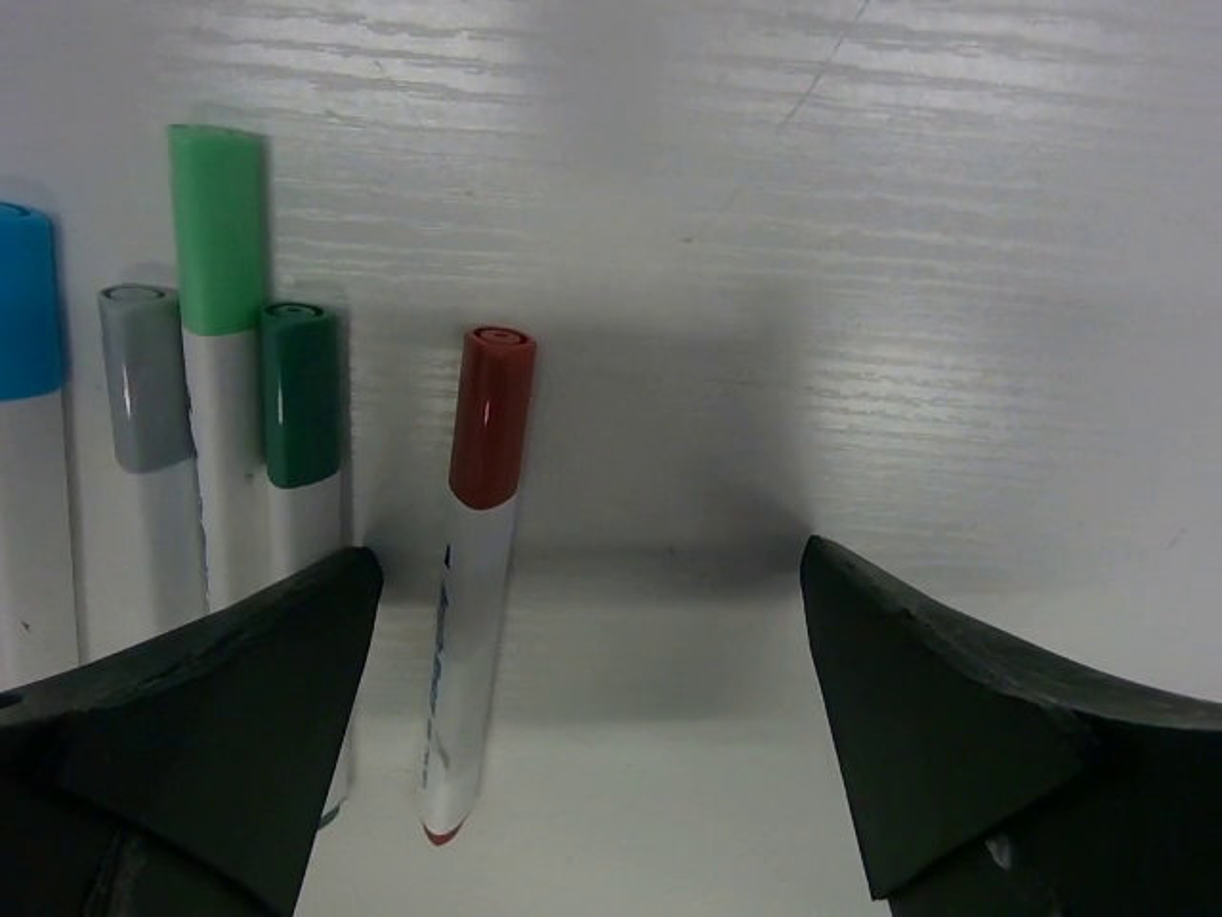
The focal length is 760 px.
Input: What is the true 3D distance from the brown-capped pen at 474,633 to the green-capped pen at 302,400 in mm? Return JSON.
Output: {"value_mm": 58}
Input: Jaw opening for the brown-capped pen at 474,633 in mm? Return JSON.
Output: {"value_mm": 13}
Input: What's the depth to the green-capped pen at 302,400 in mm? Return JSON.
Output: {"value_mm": 126}
